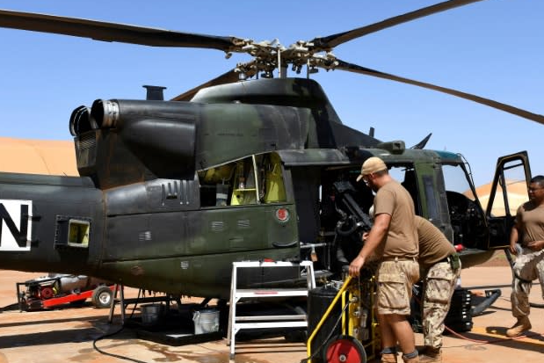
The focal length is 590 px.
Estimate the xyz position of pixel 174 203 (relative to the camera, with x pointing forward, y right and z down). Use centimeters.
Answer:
(777, -128, 29)

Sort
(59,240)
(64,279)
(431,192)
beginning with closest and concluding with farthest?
(59,240), (431,192), (64,279)

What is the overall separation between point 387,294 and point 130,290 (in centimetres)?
1063

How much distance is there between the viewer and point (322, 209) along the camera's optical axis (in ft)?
29.7

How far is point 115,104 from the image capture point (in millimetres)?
7590

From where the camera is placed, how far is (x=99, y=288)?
1170cm

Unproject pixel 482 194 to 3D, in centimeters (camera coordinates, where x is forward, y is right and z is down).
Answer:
(6579, 2331, 146)

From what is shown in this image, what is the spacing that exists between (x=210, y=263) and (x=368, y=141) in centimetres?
338

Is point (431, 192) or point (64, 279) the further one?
point (64, 279)

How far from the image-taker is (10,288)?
1596 cm

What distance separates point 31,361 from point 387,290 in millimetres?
4174

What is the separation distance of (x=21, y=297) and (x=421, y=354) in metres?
8.17

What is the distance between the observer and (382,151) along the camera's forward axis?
8899 millimetres

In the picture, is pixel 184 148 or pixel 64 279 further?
pixel 64 279

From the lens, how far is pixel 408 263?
19.0 feet

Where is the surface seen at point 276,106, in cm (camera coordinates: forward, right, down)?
(875, 6, -110)

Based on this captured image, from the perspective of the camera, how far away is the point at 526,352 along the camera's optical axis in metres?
7.07

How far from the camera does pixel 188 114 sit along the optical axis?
797 cm

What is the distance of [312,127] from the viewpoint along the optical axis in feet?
29.6

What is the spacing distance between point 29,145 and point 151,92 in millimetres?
41551

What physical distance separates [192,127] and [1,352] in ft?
12.3

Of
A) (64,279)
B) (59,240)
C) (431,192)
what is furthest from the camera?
(64,279)

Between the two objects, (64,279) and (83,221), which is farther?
(64,279)
